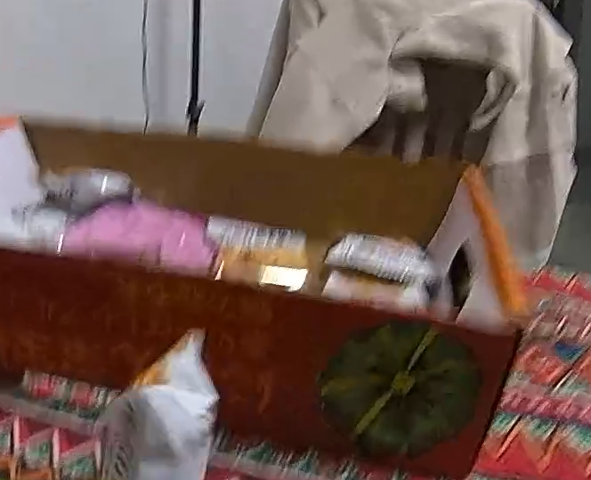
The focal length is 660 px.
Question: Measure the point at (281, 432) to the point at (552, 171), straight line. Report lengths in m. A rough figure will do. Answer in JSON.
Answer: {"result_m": 0.92}

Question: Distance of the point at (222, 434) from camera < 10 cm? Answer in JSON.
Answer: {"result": false}

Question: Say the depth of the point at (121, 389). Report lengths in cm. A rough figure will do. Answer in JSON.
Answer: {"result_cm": 26}

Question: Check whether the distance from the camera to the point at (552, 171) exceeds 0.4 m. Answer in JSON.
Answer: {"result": true}

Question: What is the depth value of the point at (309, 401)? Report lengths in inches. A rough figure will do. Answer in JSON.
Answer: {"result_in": 9}

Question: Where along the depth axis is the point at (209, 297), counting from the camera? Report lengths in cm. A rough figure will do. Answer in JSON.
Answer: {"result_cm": 23}

